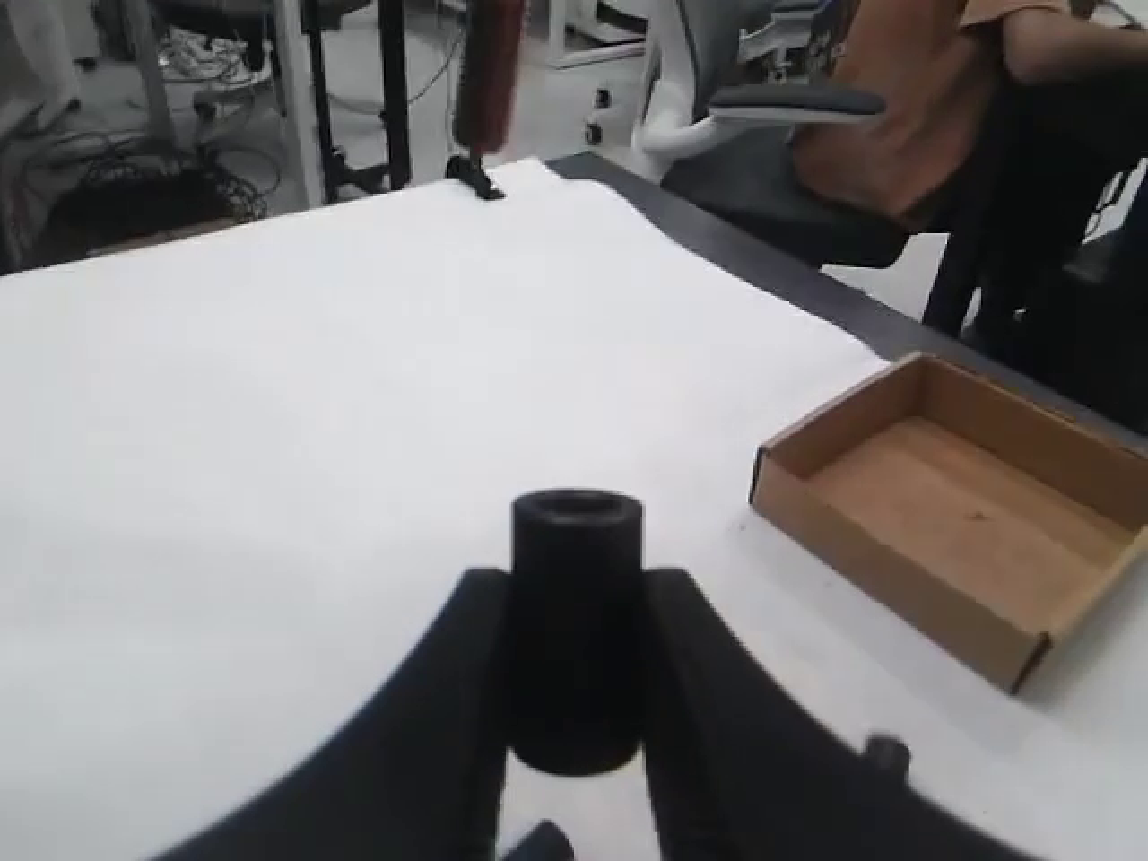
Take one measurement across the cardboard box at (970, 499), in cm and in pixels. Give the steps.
Real size ~ 15.8 cm
Edges: (834, 402), (1104, 594)
Apparent size = sqrt((1104 - 834)**2 + (594 - 402)**2) = 331 px
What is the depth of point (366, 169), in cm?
259.3
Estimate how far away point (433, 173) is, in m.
2.67
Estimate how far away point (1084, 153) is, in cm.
145.2
